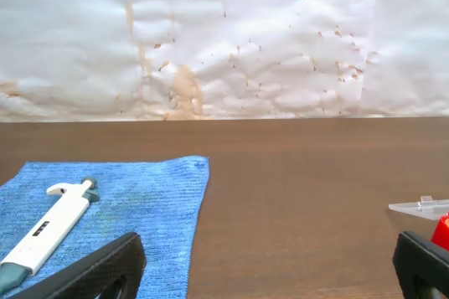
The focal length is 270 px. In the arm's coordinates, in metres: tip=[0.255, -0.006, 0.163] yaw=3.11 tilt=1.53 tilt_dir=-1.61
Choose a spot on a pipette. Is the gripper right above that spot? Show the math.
Pipette: pixel (46, 236)
Where the gripper would land: below the picture
Gap right in the picture ≈ -0.237 m
Gap up in the picture ≈ 0.128 m
Picture right, in the arm's axes = (cos(yaw), sin(yaw)) = (cos(3.11), sin(3.11)) = (-1.000, 0.032)
Picture up, in the arm's axes = (-sin(yaw), cos(yaw)) = (-0.032, -1.000)
Move = gap right * picture right + gap up * picture up = -0.237 * (-1.000, 0.032) + 0.128 * (-0.032, -1.000) = (0.233, -0.136) m
Target = tip + move = (0.255, -0.006) + (0.233, -0.136) = (0.488, -0.142) m
Length of the move = sqrt(0.233^2 + (-0.136)^2) = 0.270 m
Lined up (within 0.02 m)? 0.270 >= 0.02, so no
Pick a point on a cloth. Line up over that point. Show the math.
Cloth: pixel (152, 208)
Where the gripper would land: below the picture
Gap right in the picture ≈ -0.153 m
Gap up in the picture ≈ 0.198 m
Picture right, in the arm's axes = (cos(yaw), sin(yaw)) = (cos(3.11), sin(3.11)) = (-1.000, 0.032)
Picture up, in the arm's axes = (-sin(yaw), cos(yaw)) = (-0.032, -1.000)
Move = gap right * picture right + gap up * picture up = -0.153 * (-1.000, 0.032) + 0.198 * (-0.032, -1.000) = (0.147, -0.203) m
Target = tip + move = (0.255, -0.006) + (0.147, -0.203) = (0.402, -0.209) m
Length of the move = sqrt(0.147^2 + (-0.203)^2) = 0.251 m
Lined up before moving (within 0.02 m)? 0.251 >= 0.02, so no
